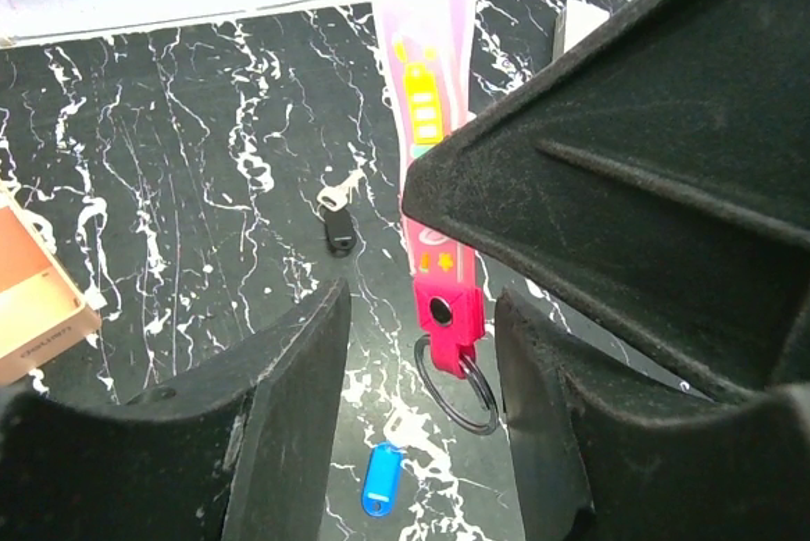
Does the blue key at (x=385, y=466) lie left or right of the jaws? left
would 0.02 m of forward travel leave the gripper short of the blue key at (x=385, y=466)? yes
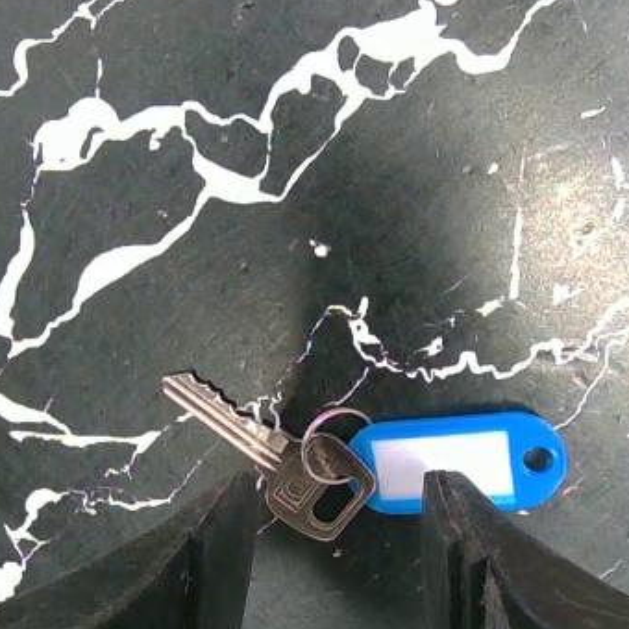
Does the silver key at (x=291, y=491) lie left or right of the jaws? left
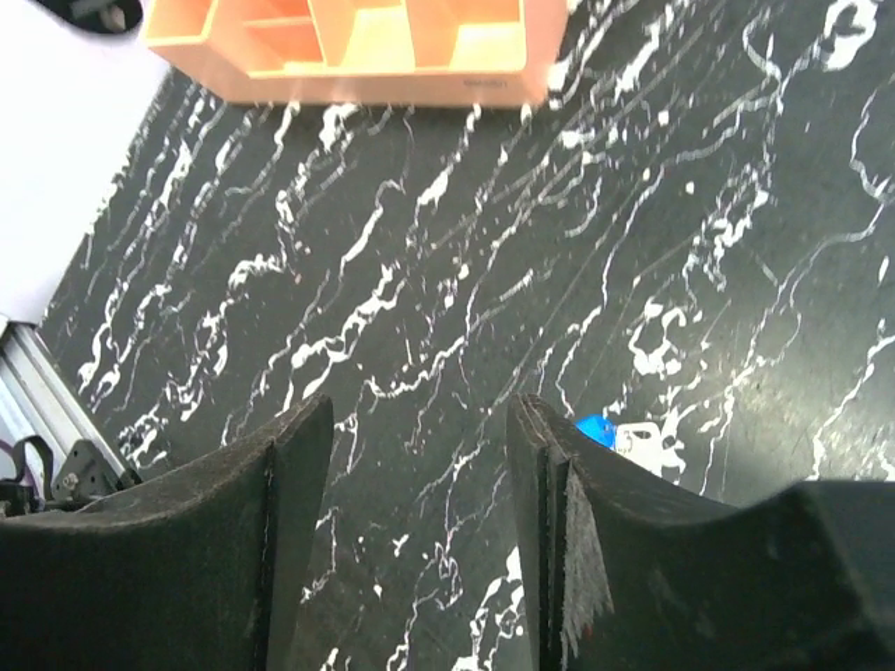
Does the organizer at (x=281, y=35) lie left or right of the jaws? left
